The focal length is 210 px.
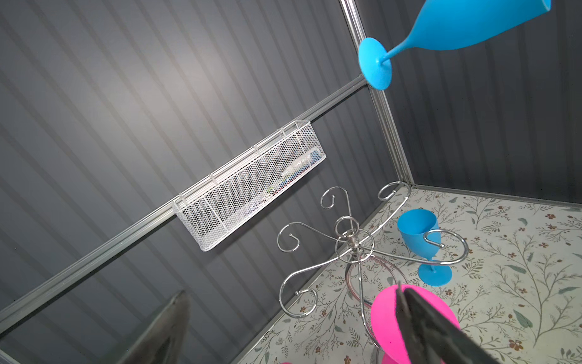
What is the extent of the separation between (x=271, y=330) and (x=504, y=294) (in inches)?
23.25

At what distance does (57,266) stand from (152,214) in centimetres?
20.1

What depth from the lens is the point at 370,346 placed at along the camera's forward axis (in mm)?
491

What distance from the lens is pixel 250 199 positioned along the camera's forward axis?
0.527 metres

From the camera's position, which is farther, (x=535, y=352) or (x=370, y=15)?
(x=370, y=15)

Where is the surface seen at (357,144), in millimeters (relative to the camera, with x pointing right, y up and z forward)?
(257, 136, 821)

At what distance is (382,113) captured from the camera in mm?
847

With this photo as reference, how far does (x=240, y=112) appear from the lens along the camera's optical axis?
0.602m

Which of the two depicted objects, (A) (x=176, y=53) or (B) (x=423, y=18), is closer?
(B) (x=423, y=18)

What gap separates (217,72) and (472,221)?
2.664ft

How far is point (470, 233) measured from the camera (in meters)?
0.583

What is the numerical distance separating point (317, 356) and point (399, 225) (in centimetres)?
36.5

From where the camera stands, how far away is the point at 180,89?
528mm

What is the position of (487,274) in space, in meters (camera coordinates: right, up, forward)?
(0.452, -0.198, 0.485)

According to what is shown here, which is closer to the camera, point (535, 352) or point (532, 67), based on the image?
point (535, 352)

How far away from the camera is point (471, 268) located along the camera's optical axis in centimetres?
51.3

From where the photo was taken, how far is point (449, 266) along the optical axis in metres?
0.541
